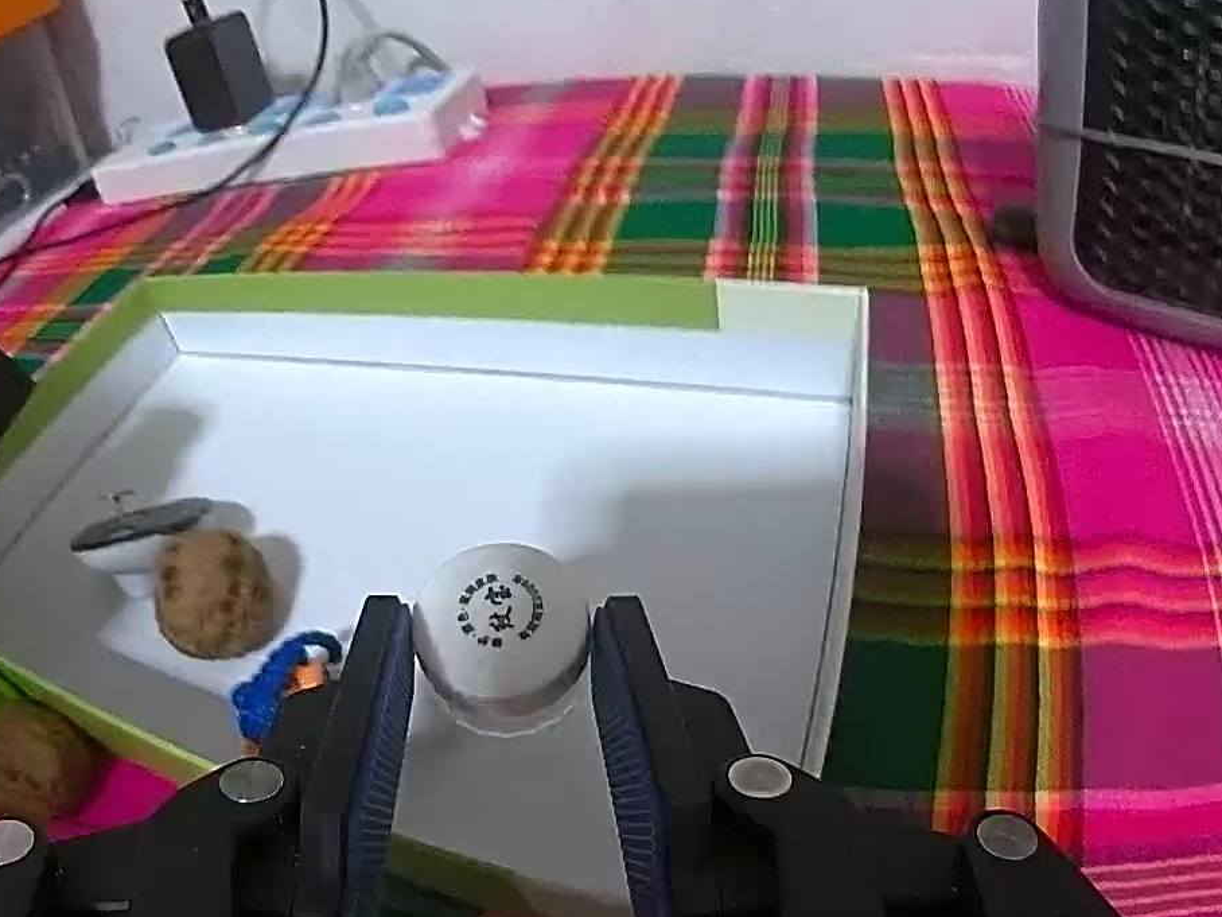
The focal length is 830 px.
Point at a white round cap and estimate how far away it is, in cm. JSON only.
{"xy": [502, 613], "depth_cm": 12.0}
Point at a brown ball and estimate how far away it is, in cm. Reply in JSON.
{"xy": [211, 582], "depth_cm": 17.4}
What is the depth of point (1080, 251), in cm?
19.4
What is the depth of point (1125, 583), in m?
0.142
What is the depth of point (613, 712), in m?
0.102
